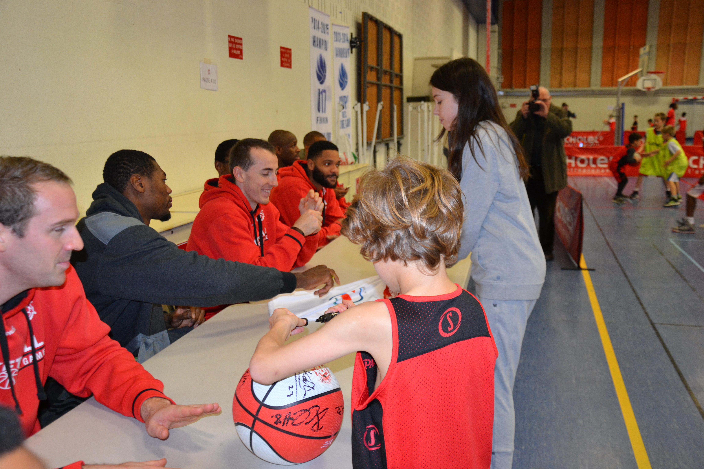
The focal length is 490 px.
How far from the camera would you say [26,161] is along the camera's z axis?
1.24 metres

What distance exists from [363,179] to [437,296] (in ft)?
1.08

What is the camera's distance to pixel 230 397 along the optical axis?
1.45m

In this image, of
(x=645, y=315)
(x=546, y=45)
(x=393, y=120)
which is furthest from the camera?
(x=546, y=45)

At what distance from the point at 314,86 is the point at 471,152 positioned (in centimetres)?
504

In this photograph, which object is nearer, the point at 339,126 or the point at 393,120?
the point at 339,126

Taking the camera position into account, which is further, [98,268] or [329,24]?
[329,24]

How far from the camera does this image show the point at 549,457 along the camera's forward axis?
2320 millimetres

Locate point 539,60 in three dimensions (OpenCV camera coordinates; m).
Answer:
(7.60, -7.05, 19.81)

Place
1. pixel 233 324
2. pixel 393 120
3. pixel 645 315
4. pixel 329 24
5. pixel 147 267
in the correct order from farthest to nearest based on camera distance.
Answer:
pixel 393 120 → pixel 329 24 → pixel 645 315 → pixel 233 324 → pixel 147 267

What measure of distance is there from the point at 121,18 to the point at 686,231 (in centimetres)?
698

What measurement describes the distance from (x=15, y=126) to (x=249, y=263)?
1.58 metres

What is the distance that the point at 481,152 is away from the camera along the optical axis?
67.8 inches

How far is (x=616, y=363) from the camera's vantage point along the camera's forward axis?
3.22m

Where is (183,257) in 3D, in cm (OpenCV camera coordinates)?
(-60, 8, 174)

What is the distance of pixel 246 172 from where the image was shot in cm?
274

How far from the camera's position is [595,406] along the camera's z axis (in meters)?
2.74

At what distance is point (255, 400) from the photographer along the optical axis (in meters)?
1.15

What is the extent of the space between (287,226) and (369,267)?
1.15 metres

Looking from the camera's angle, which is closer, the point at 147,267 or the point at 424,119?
the point at 147,267

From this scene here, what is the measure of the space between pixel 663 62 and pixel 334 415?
22466 mm

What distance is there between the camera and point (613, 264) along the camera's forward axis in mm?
5344

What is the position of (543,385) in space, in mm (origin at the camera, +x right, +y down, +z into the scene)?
(1164, 922, 2979)
